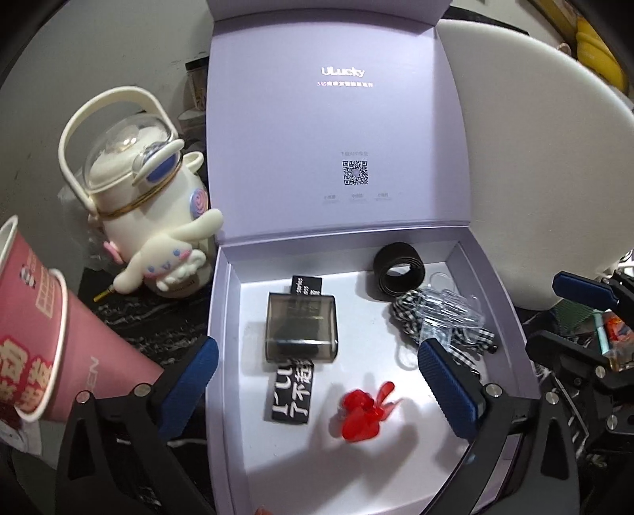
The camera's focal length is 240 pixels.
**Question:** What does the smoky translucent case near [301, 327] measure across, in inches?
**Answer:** 1.7 inches

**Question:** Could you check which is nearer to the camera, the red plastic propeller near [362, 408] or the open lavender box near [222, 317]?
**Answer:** the red plastic propeller

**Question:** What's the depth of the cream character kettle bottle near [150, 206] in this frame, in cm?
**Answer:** 13.1 centimetres

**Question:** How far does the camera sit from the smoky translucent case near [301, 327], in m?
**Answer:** 0.147 metres

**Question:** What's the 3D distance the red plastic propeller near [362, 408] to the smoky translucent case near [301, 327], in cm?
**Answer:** 6.6 centimetres

